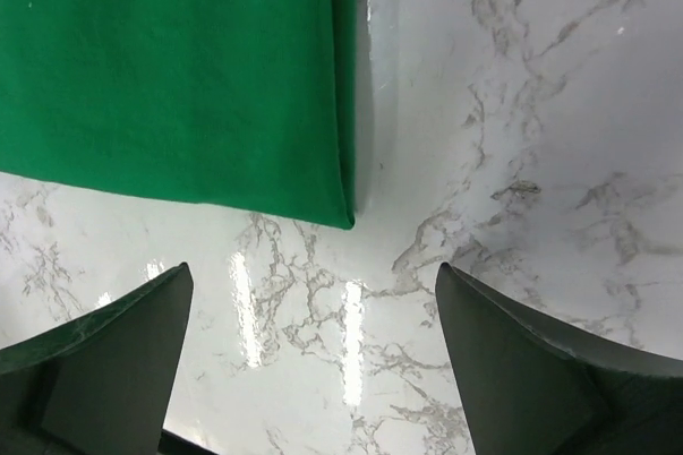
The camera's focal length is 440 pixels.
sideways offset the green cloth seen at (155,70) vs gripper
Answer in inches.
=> left by 2.0
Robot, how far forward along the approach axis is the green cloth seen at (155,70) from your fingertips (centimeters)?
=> 5.0
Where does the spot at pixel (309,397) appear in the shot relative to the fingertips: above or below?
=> below
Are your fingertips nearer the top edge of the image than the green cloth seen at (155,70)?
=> no
